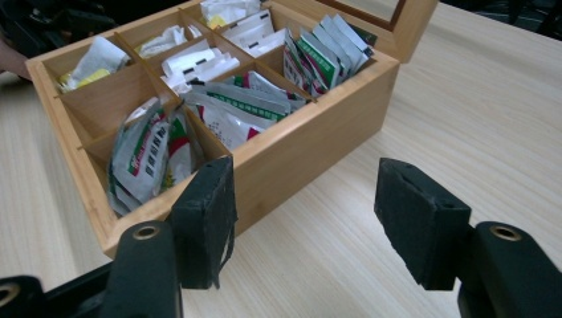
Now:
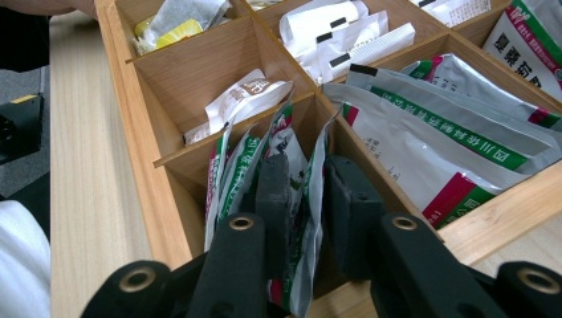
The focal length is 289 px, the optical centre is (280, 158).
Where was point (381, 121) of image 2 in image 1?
[215, 110]
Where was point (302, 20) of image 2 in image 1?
[178, 62]
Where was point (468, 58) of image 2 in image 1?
[263, 72]
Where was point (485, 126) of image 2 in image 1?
[259, 102]
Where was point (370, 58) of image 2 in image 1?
[210, 79]
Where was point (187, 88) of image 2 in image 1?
[102, 113]
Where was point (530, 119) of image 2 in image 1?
[287, 98]
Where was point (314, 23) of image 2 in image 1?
[186, 63]
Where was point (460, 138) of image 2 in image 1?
[255, 112]
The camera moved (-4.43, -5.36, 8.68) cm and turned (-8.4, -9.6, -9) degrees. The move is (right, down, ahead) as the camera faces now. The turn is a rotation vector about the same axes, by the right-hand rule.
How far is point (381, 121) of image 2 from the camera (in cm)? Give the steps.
In image 1: (215, 110)
Lens distortion: small
With the camera's turn undone = (215, 110) rotated by (8.4, 9.6, 9) degrees = (275, 61)
Disparity in x = 275 - 381 = -106 px
Pixels from centre = 275 - 280 = -5 px
Depth = (focal length × move right - pixels from centre × move ahead) / disparity = (289 × (-4.43) - (-5) × 8.68) / (-106) = (-1280.27 - (-43.4)) / (-106) = -1236.87 / (-106) = 11.7 cm
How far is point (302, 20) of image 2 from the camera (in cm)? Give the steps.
In image 1: (178, 62)
Lens distortion: small
With the camera's turn undone = (178, 62) rotated by (8.4, 9.6, 9) degrees = (245, 6)
Disparity in x = 245 - 302 = -57 px
Pixels from centre = 245 - 280 = -35 px
Depth = (focal length × move right - pixels from centre × move ahead) / disparity = (289 × (-4.43) - (-35) × 8.68) / (-57) = (-1280.27 - (-303.8)) / (-57) = -976.47 / (-57) = 17.1 cm
